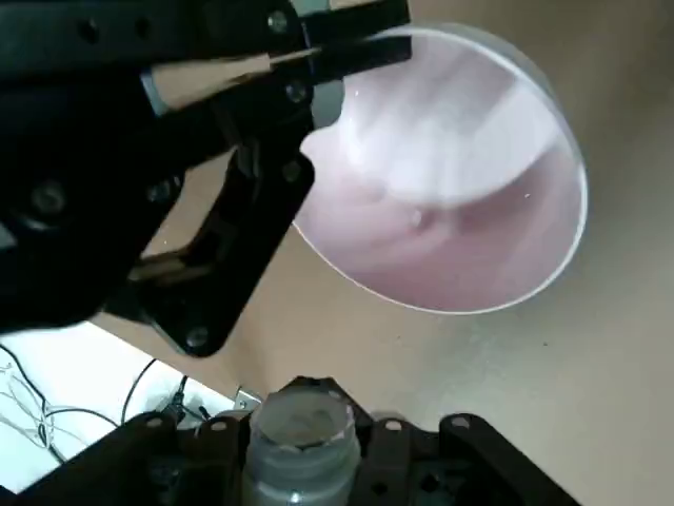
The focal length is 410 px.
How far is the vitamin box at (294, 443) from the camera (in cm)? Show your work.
True size ≈ 2.6 cm
Edge pixels: (250, 443), (358, 443)
Apparent size = 358 − 250 = 108 px
Depth = focal length × true size ÷ apparent size = 410 × 2.6 ÷ 108 = 9.9 cm
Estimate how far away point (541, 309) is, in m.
0.375
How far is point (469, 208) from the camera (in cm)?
19.7
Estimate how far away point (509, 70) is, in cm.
11.6
